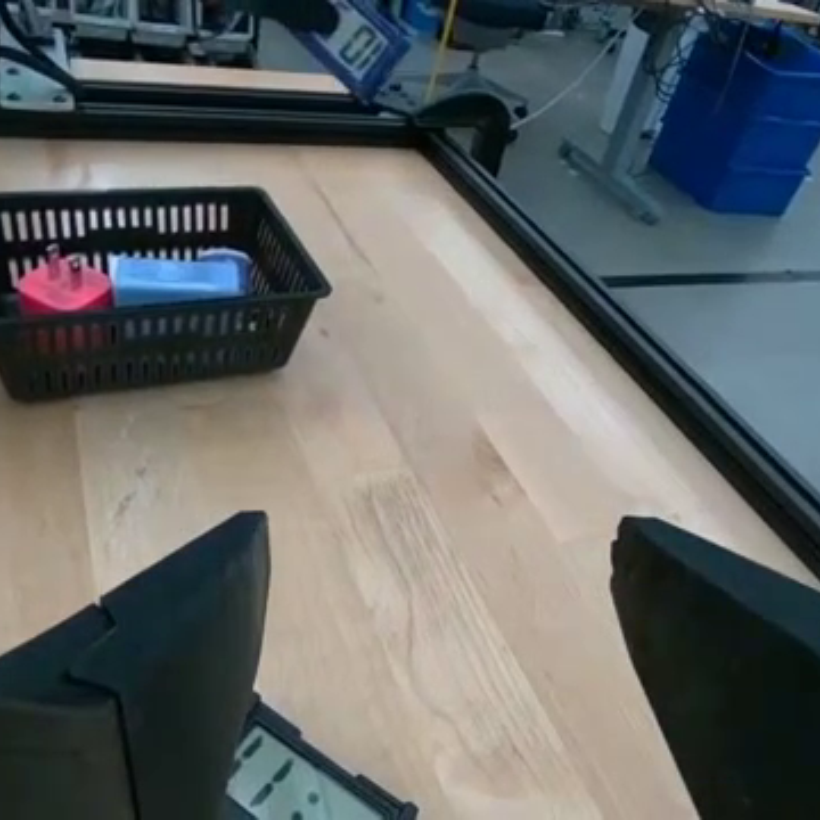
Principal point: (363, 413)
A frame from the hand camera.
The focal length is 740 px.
From the gripper's fingertips, what is the position of the blue digital clock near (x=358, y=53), in millimeters? Axes: x right, y down, z forward.
-14, -193, 244
